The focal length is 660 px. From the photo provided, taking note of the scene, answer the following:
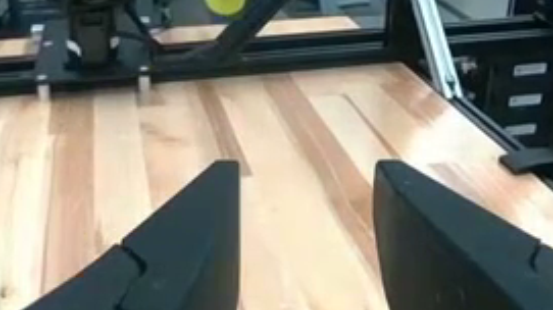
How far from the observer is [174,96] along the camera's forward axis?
2.276ft

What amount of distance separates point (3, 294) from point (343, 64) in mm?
467

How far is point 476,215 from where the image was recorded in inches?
3.35

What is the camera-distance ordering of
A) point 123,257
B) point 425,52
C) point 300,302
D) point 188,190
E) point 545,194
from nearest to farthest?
point 123,257, point 188,190, point 300,302, point 545,194, point 425,52

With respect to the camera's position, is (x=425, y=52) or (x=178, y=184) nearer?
(x=178, y=184)

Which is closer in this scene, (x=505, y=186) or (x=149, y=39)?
(x=505, y=186)

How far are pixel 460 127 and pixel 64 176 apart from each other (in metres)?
0.366

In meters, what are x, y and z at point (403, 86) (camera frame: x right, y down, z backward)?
(0.138, -0.076, -0.725)

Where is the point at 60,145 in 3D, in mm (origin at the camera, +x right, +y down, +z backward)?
(-199, -9, -603)

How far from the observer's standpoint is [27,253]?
0.467 m

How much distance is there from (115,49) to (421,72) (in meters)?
0.347

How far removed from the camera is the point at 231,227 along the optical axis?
3.41 inches

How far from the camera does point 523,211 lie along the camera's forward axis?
522 millimetres

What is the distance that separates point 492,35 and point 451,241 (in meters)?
0.780

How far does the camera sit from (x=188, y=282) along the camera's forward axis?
0.067 meters

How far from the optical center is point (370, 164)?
581 mm

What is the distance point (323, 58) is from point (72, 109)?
0.287 m

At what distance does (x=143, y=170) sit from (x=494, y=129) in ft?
1.086

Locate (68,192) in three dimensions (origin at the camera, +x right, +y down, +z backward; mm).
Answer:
(-168, 30, -535)

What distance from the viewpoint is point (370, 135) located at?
0.626 m

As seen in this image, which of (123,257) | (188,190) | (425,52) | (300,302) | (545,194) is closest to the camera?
(123,257)

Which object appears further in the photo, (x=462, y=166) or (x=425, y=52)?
(x=425, y=52)

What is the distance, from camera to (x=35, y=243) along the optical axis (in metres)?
0.477
